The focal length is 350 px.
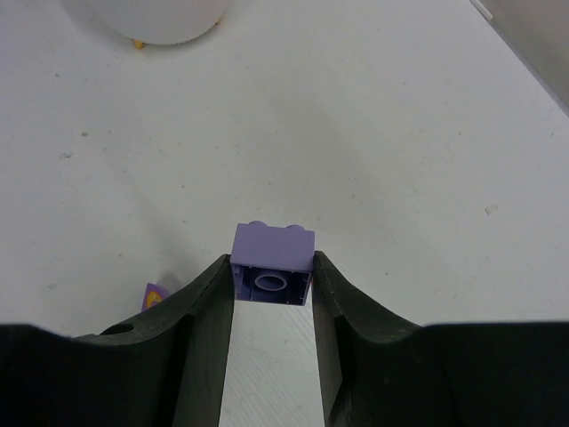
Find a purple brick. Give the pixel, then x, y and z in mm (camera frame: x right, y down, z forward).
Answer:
[273, 253], at (-5, 15, 139)

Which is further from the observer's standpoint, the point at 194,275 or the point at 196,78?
the point at 196,78

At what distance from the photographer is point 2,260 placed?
29.9 cm

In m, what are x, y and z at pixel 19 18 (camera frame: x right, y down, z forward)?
(-0.269, -0.199, 0.351)

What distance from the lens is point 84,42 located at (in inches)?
14.03

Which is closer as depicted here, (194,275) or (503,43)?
(194,275)

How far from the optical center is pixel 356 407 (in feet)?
0.22

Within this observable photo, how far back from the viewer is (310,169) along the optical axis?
363mm

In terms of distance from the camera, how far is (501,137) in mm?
412

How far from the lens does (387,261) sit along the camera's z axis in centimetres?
35.3

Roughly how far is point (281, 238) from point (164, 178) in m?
0.23

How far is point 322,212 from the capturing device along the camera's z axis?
0.35m

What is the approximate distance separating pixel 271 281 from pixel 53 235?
25.8 centimetres

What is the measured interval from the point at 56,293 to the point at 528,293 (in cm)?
46.2

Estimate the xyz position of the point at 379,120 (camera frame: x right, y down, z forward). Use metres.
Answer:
(0.103, -0.106, 0.390)

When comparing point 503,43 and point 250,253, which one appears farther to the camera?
point 503,43

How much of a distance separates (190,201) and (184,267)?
0.06 metres

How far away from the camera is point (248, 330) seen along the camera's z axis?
0.32m
